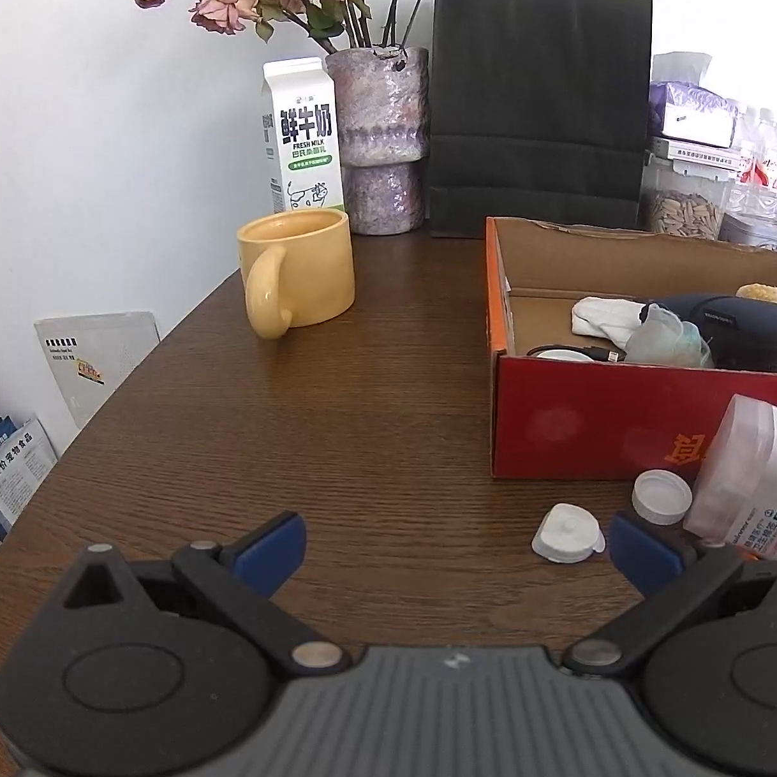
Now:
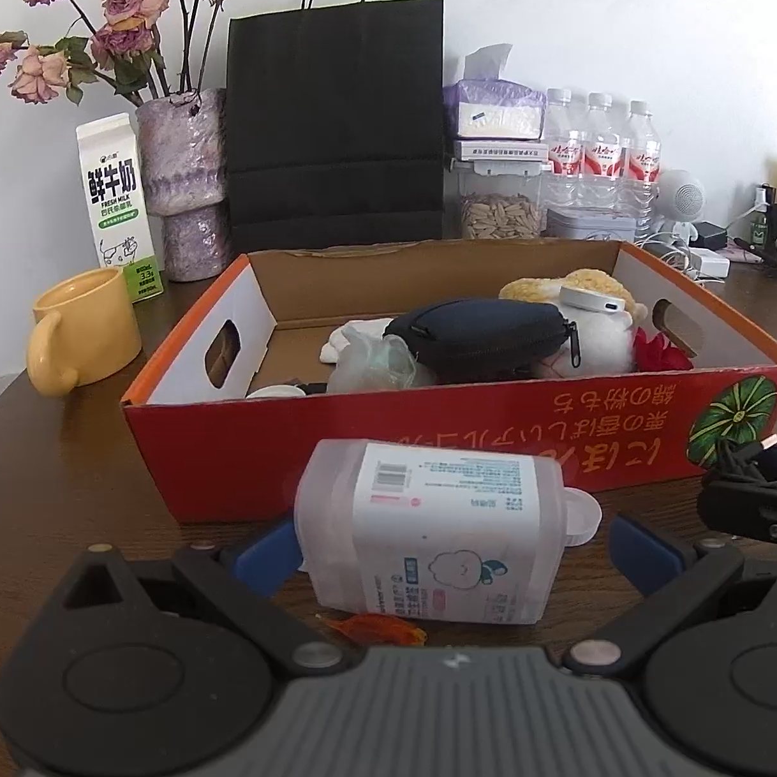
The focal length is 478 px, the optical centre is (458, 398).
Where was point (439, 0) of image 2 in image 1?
[649, 1]
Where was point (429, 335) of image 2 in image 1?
[732, 324]
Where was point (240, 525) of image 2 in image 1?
[564, 481]
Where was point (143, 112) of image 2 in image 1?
[339, 60]
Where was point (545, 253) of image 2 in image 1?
[752, 260]
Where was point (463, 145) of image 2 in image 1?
[669, 144]
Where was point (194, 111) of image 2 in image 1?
[399, 67]
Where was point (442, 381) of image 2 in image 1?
[734, 367]
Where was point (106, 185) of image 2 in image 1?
[299, 126]
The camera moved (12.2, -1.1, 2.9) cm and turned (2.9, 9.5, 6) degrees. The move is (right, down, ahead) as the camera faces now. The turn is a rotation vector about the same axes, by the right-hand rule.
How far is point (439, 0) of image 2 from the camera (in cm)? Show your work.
In image 1: (649, 1)
Lens distortion: too large to triangulate
Depth by eye ~ 37.8 cm
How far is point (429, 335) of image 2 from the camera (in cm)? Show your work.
In image 1: (732, 324)
Lens distortion: too large to triangulate
Depth by eye ~ 23.1 cm
